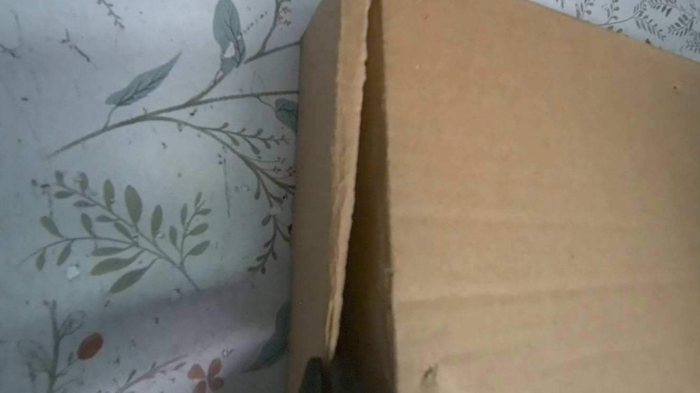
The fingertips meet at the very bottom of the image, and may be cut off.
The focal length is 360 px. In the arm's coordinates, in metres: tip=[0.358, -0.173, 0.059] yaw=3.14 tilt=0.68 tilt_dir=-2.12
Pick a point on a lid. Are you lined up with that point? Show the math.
Lid: pixel (559, 215)
Going straight down, the gripper lands at: (276, 329)
Gap right in the picture: about 0.077 m
Gap up in the picture: about 0.040 m
Picture right, in the arm's axes = (cos(yaw), sin(yaw)) = (cos(3.14), sin(3.14)) = (-1.000, 0.002)
Picture up, in the arm's axes = (-sin(yaw), cos(yaw)) = (-0.002, -1.000)
Move = gap right * picture right + gap up * picture up = 0.077 * (-1.000, 0.002) + 0.040 * (-0.002, -1.000) = (-0.077, -0.040) m
New position = tip + move = (0.358, -0.173) + (-0.077, -0.040) = (0.281, -0.213) m
Distance to move = sqrt((-0.077)^2 + (-0.040)^2) = 0.087 m
Lined up (within 0.02 m)? 0.087 >= 0.02, so no
